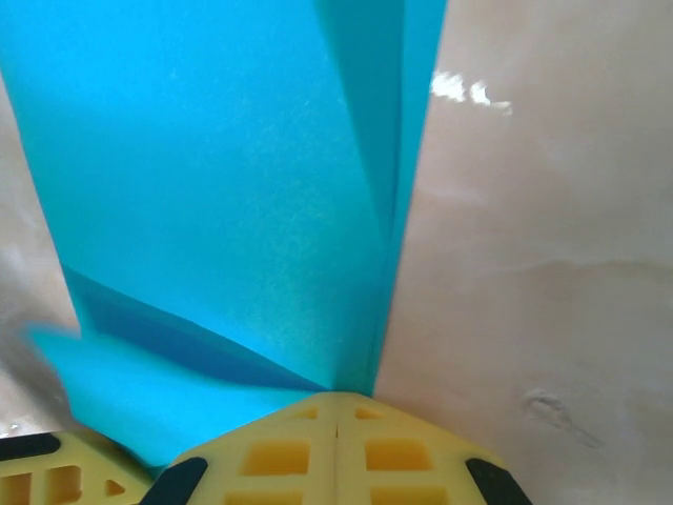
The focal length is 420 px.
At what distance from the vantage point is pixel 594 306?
62mm

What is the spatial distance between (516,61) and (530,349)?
45 millimetres

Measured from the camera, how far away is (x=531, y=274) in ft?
0.213

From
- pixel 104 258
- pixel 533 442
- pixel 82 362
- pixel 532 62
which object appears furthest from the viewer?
pixel 82 362

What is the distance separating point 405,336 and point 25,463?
125mm

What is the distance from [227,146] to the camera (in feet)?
0.265

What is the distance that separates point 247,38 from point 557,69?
49 mm

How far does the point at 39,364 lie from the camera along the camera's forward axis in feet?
0.523

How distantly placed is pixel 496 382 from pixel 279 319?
0.150 feet

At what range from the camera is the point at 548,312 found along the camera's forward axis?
0.066 metres

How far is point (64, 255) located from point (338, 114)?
9.9cm

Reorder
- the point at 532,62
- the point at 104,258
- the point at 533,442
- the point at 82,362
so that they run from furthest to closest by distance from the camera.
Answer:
the point at 82,362, the point at 104,258, the point at 533,442, the point at 532,62

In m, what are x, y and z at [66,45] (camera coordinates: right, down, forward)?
(-0.059, -0.046, 0.090)

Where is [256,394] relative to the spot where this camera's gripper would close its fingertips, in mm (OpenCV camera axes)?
(-21, -1, 10)

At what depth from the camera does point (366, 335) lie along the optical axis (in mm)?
82

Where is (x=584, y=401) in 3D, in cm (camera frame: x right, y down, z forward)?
(4.1, 2.4, 6.9)

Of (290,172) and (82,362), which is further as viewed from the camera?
(82,362)

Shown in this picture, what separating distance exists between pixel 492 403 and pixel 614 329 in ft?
0.083

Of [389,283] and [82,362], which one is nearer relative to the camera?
[389,283]

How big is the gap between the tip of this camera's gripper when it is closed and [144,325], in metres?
0.060

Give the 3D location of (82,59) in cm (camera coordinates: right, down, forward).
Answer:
(-5.5, -4.3, 8.9)

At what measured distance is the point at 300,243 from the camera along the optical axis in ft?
0.264

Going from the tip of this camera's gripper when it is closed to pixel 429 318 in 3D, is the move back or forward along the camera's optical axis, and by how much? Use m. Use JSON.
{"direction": "back", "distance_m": 0.017}

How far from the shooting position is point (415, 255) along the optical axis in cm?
7.3

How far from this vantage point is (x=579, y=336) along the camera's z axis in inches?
2.56

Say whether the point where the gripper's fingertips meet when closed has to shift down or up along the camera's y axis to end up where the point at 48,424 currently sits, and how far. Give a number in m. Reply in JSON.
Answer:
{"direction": "down", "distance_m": 0.038}

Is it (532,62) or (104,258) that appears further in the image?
(104,258)
